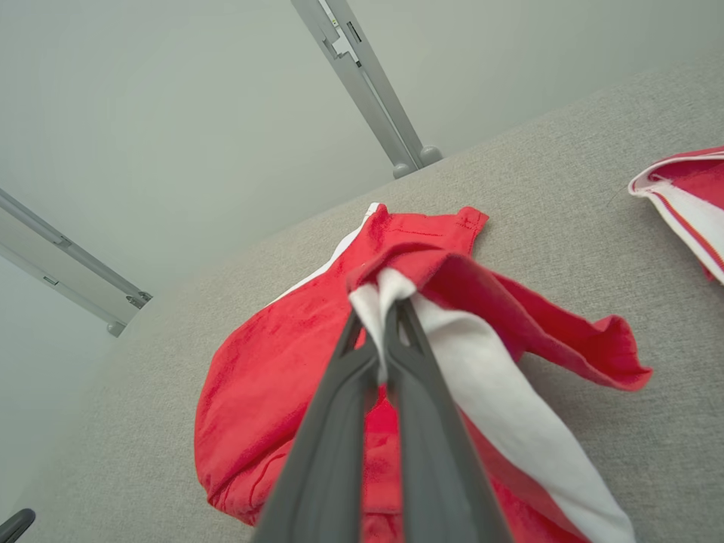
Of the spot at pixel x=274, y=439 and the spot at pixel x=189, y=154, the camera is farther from the spot at pixel x=189, y=154.
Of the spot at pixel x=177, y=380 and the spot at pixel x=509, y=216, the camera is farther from the spot at pixel x=177, y=380.
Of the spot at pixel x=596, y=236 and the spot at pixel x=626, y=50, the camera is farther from the spot at pixel x=626, y=50.
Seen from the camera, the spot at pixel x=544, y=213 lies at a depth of 28 centimeters.
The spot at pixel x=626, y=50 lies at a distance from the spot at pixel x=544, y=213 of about 52 centimeters.
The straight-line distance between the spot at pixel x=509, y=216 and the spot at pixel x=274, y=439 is 24 centimeters.
